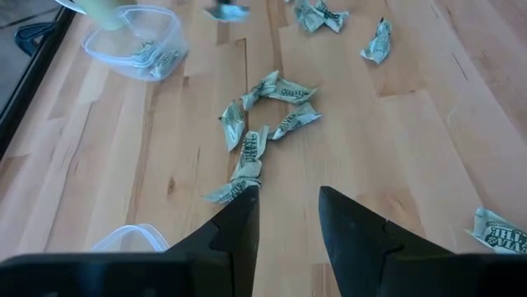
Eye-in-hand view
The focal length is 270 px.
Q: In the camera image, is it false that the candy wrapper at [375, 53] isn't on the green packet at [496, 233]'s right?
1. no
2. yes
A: 1
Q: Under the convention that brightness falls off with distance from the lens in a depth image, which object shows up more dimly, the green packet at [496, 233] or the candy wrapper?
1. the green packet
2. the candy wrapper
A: 2
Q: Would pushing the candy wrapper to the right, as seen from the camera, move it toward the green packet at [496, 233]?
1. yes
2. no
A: 1
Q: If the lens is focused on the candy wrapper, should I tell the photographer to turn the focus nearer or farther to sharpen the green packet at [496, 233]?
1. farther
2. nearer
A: 2
